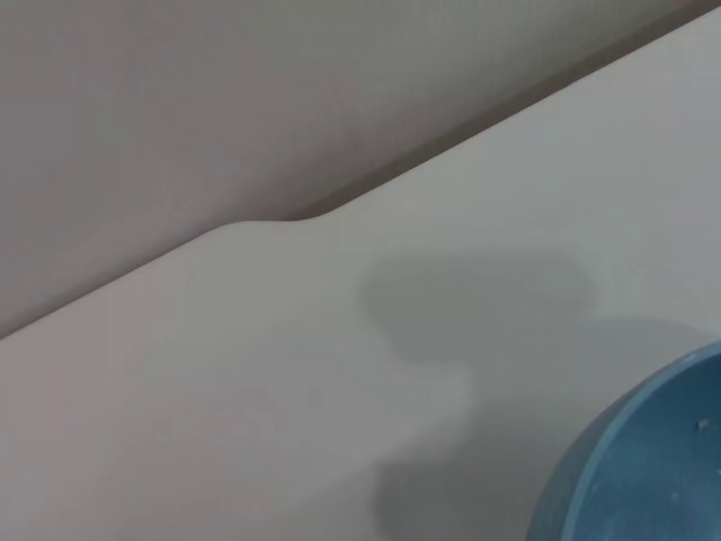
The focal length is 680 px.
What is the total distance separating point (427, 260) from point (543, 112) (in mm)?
104

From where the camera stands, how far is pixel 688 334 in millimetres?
299

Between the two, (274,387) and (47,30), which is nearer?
(47,30)

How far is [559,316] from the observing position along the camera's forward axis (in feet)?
1.031

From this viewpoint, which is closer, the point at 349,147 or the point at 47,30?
the point at 47,30

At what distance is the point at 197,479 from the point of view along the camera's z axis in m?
0.318

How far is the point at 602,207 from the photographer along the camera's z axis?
333 millimetres

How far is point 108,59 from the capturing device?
0.269 m

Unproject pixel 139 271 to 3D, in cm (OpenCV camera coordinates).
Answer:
(-11.6, -0.1, 37.5)

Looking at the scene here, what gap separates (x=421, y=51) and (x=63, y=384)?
0.249 meters

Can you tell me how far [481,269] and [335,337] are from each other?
0.257 feet

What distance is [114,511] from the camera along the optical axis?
1.049 feet

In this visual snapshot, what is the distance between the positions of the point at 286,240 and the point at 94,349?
115 mm

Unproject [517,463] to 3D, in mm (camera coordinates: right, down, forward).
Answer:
(69, 80, 291)

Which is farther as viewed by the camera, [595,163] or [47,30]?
[595,163]

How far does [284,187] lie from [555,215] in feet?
0.482

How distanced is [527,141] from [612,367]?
12.6cm

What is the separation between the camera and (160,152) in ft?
1.058

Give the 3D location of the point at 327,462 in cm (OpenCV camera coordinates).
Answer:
(-1.1, 8.5, 30.8)

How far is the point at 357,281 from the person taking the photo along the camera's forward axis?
0.344 metres

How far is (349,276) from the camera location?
1.136ft
